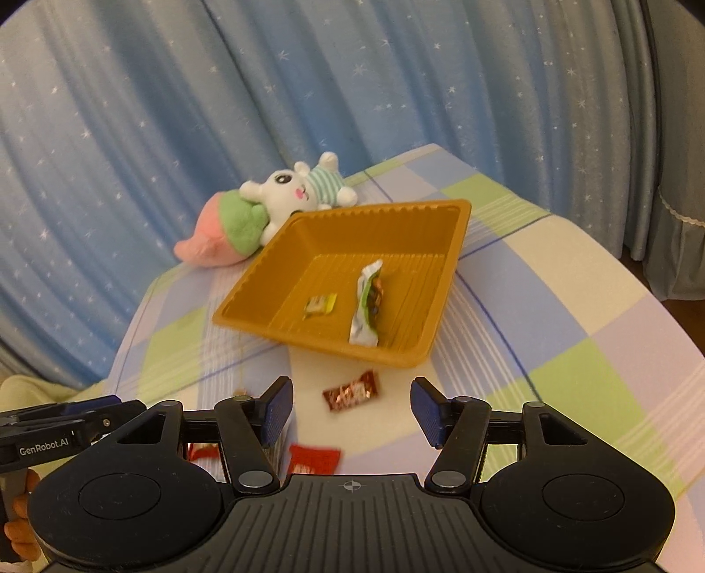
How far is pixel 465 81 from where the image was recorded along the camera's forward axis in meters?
0.680

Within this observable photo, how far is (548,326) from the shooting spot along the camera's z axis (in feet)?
0.909

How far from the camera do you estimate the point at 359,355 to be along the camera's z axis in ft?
0.877

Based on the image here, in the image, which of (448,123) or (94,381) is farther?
(94,381)

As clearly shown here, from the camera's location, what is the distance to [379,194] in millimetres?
585

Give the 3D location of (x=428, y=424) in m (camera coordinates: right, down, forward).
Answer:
(0.026, 0.041, 0.105)

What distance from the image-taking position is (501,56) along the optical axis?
0.580m

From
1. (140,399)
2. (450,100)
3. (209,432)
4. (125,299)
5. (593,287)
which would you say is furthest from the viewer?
(125,299)

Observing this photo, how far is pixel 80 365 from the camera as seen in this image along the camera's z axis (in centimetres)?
96.4

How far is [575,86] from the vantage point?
2.301 ft

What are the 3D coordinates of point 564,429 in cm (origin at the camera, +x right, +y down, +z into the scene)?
(5.7, 3.3, 7.0)

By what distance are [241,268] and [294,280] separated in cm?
17.7

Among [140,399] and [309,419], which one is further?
[140,399]

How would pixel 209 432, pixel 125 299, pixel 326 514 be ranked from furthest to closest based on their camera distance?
pixel 125 299 > pixel 209 432 > pixel 326 514

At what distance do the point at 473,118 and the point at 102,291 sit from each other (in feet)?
3.948

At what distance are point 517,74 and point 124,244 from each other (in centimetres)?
112.6

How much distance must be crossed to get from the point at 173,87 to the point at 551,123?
1.067 meters

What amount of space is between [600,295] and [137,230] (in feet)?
3.167

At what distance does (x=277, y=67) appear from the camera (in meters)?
0.582

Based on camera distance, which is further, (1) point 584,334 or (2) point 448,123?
(2) point 448,123

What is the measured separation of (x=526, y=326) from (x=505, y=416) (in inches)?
9.36

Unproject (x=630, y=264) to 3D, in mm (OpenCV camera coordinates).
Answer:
(1221, -178, 1050)

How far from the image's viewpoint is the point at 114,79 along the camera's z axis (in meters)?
0.474
